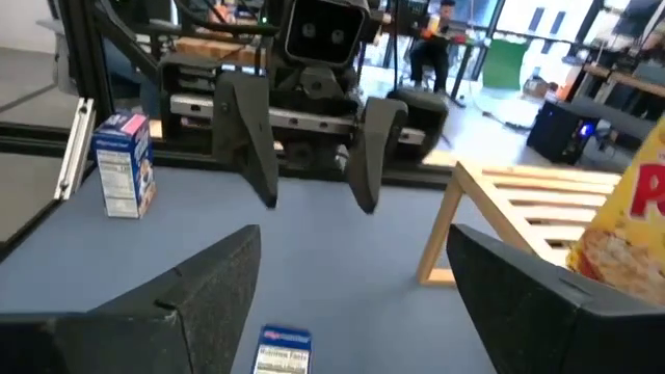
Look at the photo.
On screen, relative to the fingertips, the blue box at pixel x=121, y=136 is higher.
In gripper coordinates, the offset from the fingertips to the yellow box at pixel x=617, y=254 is 15.2 cm to the right, 4.8 cm down and 6.7 cm forward.
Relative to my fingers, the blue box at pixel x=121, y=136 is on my left.
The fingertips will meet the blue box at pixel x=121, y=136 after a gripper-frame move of 24.7 cm to the left, 2.7 cm down and 27.6 cm forward.
